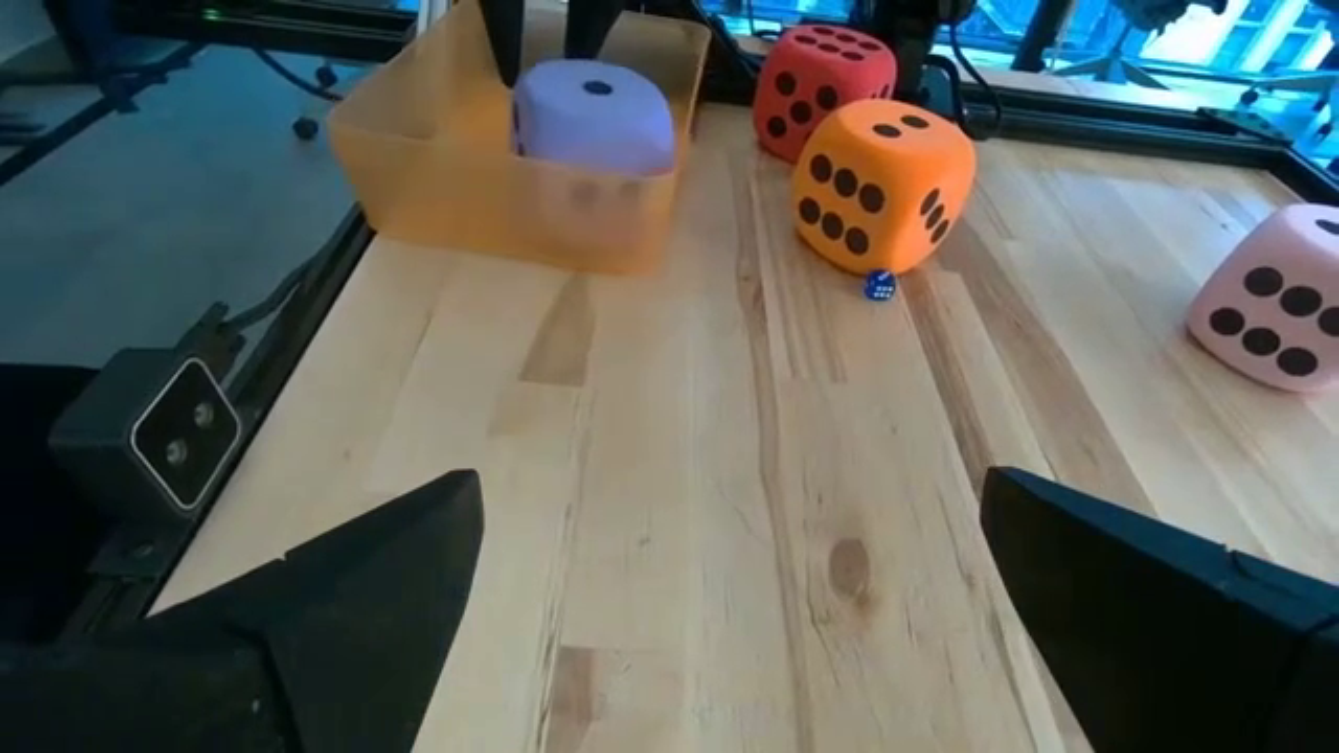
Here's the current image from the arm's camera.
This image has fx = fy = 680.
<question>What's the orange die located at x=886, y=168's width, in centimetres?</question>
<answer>Probably around 10.0 centimetres.</answer>
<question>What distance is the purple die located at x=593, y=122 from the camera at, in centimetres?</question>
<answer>Estimated at 35.3 centimetres.</answer>
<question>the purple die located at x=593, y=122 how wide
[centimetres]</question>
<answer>Something like 8.6 centimetres.</answer>
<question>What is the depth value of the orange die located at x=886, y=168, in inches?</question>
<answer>The depth is 14.6 inches.</answer>
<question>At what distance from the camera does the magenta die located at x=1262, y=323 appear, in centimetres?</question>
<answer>Around 37.3 centimetres.</answer>
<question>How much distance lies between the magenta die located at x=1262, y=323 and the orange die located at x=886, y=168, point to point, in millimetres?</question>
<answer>It comes to 229 millimetres.</answer>
